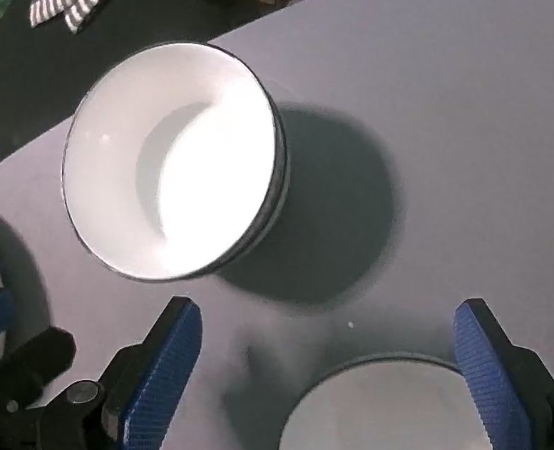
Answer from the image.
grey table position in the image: 489,105
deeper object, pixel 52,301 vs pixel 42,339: Pixel 52,301
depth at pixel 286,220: 25.2 cm
